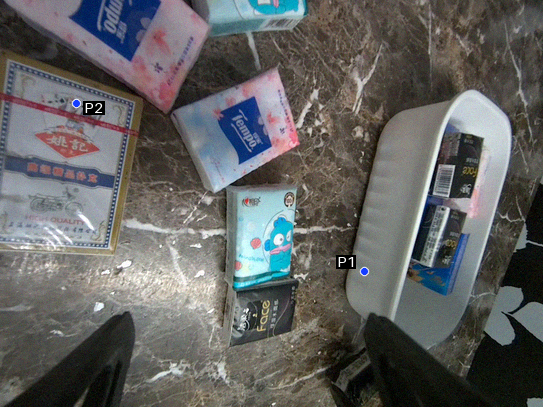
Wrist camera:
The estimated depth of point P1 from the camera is 25 cm.
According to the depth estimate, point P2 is 11 cm from the camera.
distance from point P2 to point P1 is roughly 26 cm
